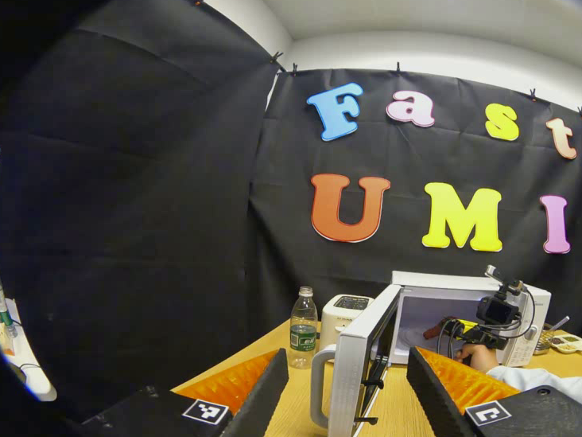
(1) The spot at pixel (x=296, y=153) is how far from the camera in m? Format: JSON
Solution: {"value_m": 1.035}
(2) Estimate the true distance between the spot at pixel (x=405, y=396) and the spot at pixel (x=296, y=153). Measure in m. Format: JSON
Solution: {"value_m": 1.002}
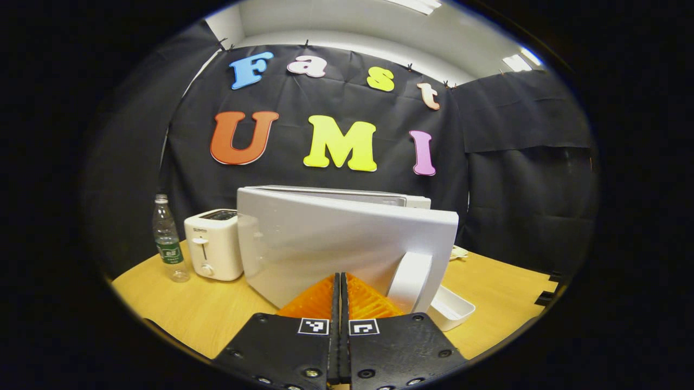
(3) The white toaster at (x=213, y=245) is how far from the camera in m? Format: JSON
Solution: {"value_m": 0.260}
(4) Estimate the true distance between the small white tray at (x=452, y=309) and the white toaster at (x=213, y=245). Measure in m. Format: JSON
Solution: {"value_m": 0.477}
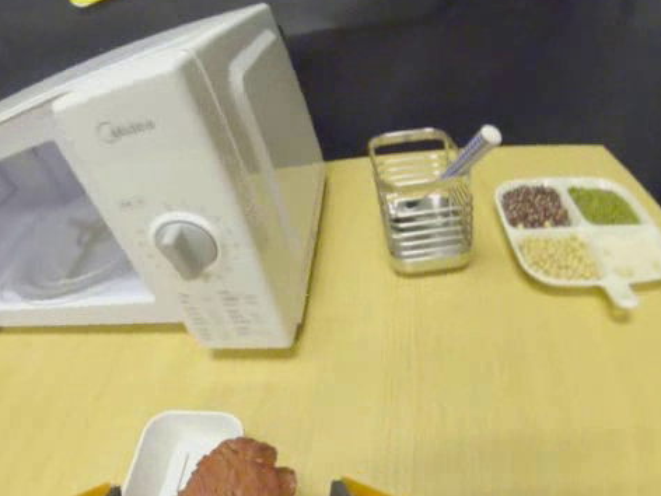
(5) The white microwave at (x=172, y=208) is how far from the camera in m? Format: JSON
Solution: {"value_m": 0.252}
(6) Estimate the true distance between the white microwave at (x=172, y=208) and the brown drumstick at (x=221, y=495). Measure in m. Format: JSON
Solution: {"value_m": 0.182}
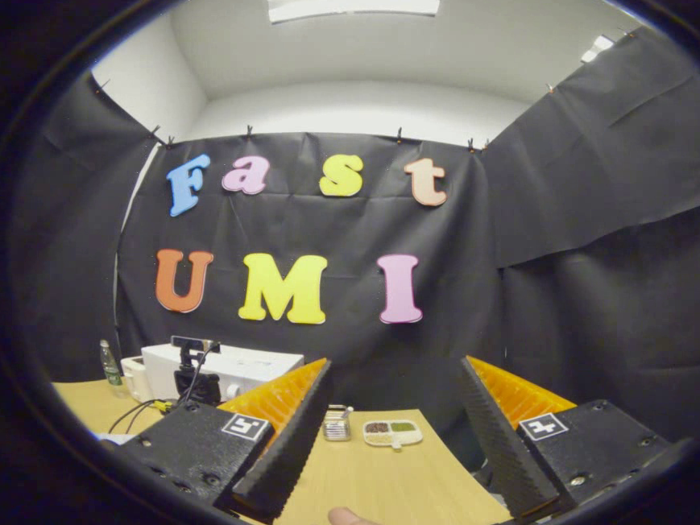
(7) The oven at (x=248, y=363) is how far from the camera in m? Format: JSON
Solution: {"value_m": 0.613}
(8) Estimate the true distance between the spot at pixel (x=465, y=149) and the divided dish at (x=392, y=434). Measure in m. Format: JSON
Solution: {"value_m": 1.520}
